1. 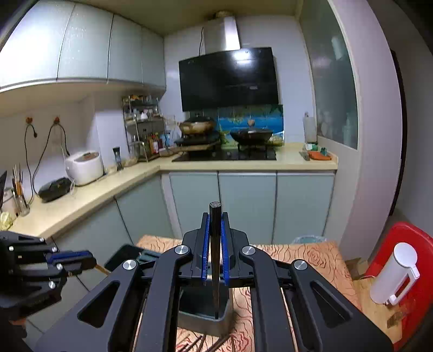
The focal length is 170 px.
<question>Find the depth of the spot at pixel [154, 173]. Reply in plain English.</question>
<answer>Somewhere near 1.133 metres.</answer>
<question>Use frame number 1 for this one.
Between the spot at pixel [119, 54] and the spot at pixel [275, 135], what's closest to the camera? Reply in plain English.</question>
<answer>That would be the spot at pixel [119, 54].</answer>
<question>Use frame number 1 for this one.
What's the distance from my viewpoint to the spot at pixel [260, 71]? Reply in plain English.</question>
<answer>1.129 metres or so.</answer>
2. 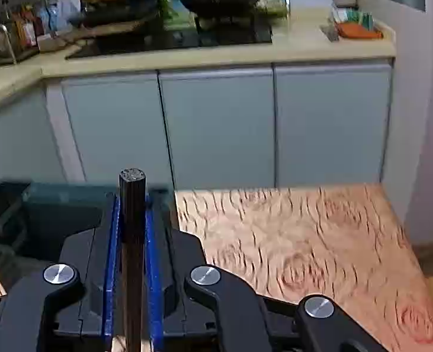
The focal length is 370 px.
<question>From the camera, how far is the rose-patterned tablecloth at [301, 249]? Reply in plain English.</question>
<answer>Roughly 0.487 metres.</answer>
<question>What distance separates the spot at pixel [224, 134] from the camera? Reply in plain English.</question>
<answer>Roughly 1.201 metres from the viewpoint.</answer>
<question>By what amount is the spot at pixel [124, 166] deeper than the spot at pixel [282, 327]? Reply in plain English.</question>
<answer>1.248 metres farther.</answer>
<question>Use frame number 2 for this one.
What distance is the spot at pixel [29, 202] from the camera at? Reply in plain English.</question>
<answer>0.336 metres or so.</answer>
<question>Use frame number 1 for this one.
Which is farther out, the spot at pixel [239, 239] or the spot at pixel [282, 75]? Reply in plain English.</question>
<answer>Probably the spot at pixel [282, 75].</answer>
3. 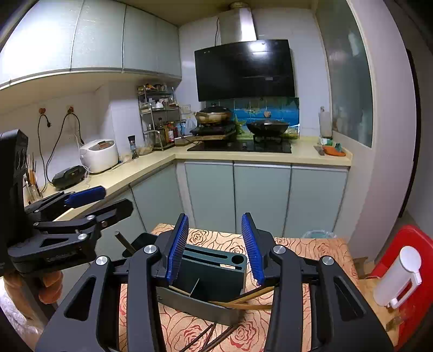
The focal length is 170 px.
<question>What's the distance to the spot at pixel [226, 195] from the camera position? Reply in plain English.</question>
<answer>About 1.165 metres.</answer>
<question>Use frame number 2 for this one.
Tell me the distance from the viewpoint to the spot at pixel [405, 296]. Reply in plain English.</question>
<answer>Maybe 0.389 metres.</answer>
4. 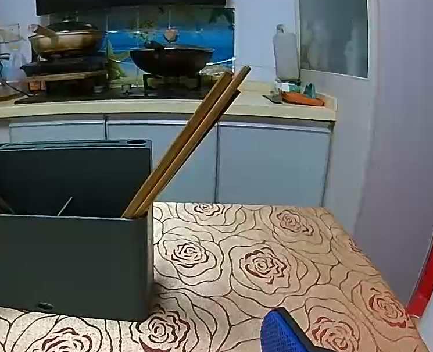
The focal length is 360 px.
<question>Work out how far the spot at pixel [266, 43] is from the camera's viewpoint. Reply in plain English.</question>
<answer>About 1.605 metres from the camera.</answer>
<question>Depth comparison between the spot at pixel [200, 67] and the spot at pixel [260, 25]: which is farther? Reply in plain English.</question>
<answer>That would be the spot at pixel [260, 25].</answer>
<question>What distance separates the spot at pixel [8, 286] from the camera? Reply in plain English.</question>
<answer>That's 0.305 metres.</answer>
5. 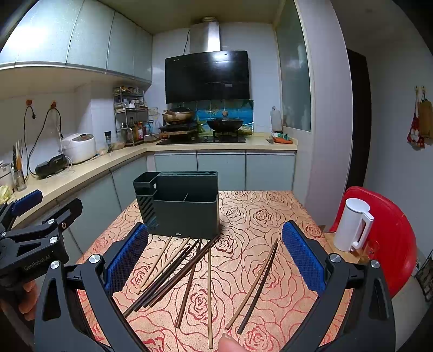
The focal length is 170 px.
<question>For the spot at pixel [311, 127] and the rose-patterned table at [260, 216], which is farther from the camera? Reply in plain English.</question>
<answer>That would be the spot at pixel [311, 127].</answer>
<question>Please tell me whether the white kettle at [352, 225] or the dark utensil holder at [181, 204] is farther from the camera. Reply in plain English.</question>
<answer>Looks like the white kettle.</answer>
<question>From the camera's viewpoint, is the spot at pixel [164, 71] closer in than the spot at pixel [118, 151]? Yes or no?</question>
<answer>No</answer>
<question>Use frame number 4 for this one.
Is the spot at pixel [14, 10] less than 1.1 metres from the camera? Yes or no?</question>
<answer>No</answer>
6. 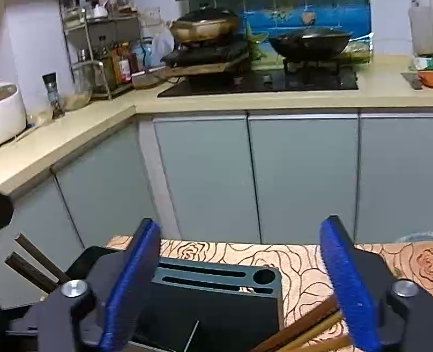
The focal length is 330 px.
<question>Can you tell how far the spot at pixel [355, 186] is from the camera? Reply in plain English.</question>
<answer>About 1.060 metres from the camera.</answer>
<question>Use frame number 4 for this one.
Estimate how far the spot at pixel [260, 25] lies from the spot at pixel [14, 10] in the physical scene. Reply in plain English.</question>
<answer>I'd say 1.202 metres.</answer>
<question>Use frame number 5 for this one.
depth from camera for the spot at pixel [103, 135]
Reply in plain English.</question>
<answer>1.202 metres or so.</answer>
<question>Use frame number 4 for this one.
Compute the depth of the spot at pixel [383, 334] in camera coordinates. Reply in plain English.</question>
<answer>The depth is 0.328 metres.</answer>
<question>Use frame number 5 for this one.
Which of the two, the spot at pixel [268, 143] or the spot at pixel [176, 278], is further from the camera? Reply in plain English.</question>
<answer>My answer is the spot at pixel [268, 143].</answer>
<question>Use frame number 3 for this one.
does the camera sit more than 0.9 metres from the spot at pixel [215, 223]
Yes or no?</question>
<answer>Yes</answer>
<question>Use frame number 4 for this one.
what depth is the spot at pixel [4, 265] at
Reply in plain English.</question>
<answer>It's 0.297 metres away.</answer>
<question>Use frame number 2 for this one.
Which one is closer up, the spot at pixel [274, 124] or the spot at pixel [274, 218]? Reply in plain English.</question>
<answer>The spot at pixel [274, 218] is nearer the lens.</answer>
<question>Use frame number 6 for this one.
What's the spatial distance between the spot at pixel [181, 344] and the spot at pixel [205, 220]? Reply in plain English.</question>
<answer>About 1.042 metres.</answer>
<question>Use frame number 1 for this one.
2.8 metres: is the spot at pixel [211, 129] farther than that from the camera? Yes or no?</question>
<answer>No</answer>
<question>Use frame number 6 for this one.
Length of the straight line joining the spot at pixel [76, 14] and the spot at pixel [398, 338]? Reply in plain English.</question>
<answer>I'd say 1.528 metres.</answer>
